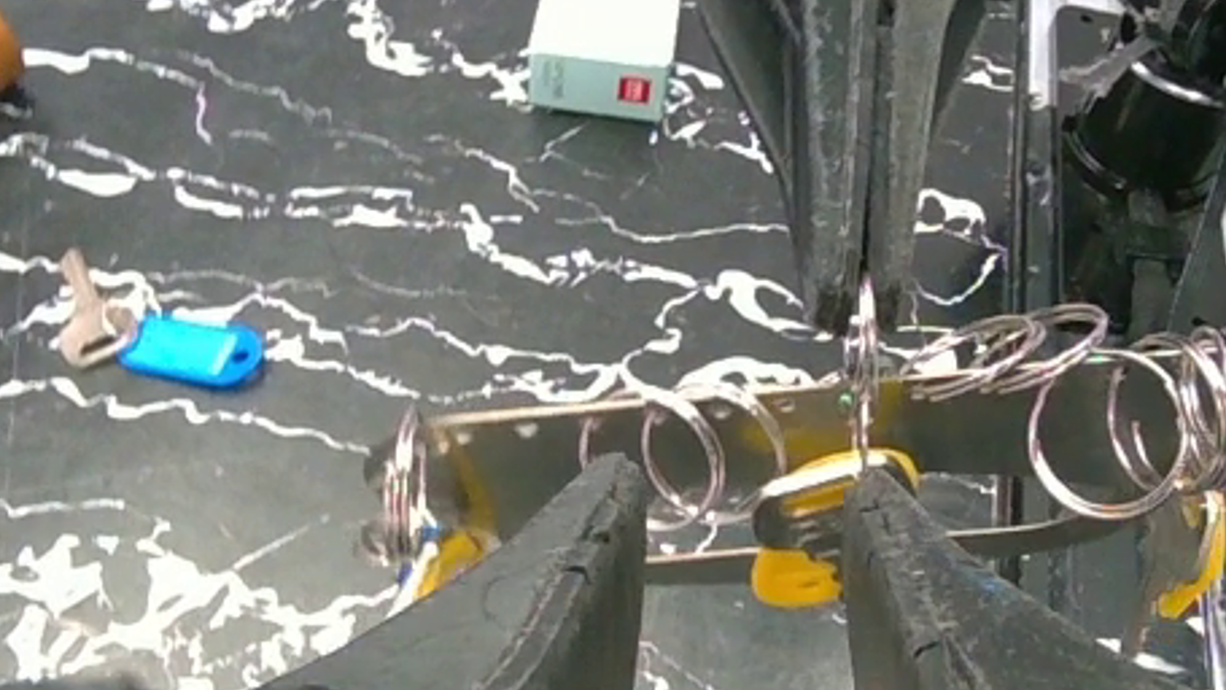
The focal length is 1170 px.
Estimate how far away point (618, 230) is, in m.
0.445
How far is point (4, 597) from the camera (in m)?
0.328
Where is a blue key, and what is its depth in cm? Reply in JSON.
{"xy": [187, 351], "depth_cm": 37.9}
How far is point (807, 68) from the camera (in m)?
0.157
